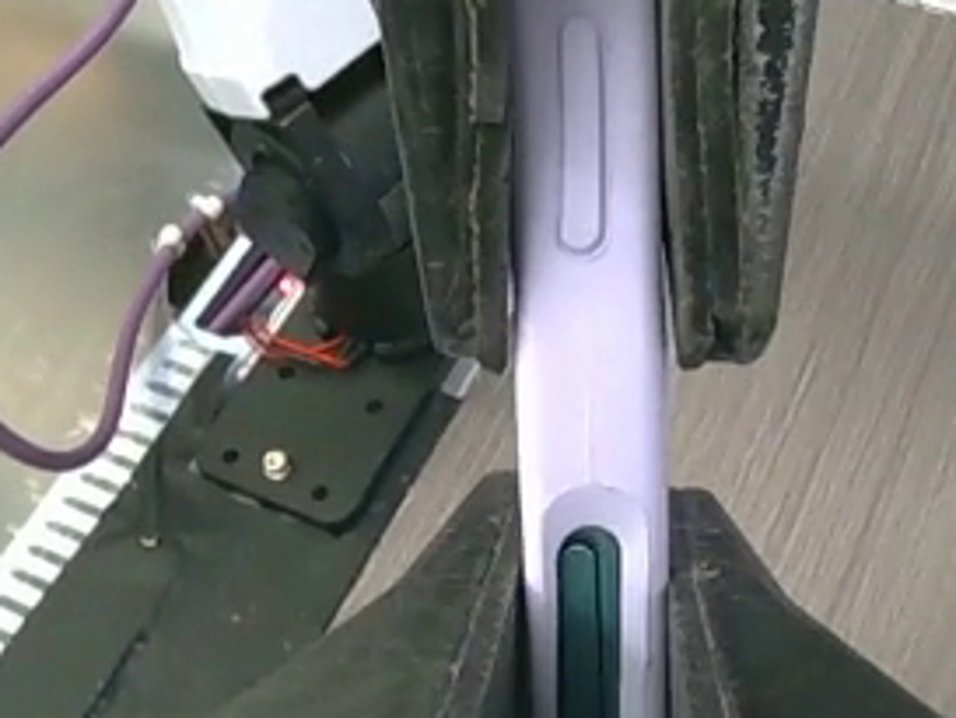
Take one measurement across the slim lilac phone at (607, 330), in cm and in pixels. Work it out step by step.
Real size ≈ 1.2 cm
Edge pixels: (518, 333), (665, 329)
Size in pixels = √((665 - 518)² + (333 - 329)²) = 147 px
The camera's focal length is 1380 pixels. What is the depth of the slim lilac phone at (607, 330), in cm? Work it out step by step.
Depth = focal length × real size / size in pixels = 1380 × 1.2 / 147 = 11.3 cm
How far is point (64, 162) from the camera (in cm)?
61.8
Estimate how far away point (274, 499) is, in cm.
50.5
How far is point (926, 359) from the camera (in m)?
0.53
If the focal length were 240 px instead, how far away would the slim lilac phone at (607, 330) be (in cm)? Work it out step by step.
Depth = focal length × real size / size in pixels = 240 × 1.2 / 147 = 2.0 cm
